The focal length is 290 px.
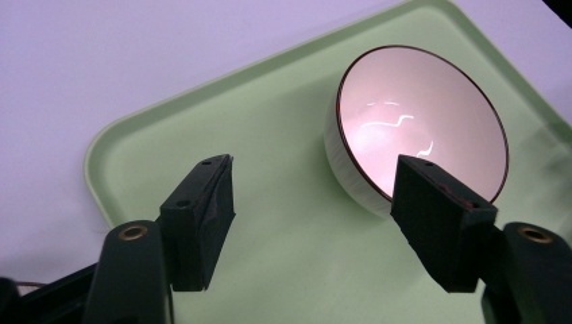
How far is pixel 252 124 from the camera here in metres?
0.219

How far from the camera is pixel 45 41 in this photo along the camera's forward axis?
0.668 feet

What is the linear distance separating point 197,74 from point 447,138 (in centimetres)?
19.1

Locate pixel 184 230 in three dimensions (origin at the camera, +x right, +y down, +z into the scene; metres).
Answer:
(-0.024, 0.016, 0.069)

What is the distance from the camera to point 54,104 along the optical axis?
7.49 inches

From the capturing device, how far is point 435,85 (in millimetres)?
208

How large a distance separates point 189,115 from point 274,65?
0.081 metres

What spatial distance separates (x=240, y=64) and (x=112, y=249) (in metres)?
0.200

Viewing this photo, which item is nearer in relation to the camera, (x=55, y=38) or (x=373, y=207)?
(x=373, y=207)

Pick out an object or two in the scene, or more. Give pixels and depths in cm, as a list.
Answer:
- tray (270, 110): 22.7 cm
- bowl (421, 122): 21.8 cm

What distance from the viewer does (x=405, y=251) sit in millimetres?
212

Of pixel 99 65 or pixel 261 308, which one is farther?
pixel 99 65

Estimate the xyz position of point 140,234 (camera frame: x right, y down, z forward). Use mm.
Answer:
(-33, 16, 67)

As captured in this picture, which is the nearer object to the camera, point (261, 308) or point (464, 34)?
point (261, 308)

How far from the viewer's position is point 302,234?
0.199 metres

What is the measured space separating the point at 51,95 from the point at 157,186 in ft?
0.309

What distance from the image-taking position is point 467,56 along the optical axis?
1.003ft

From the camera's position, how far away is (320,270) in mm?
193
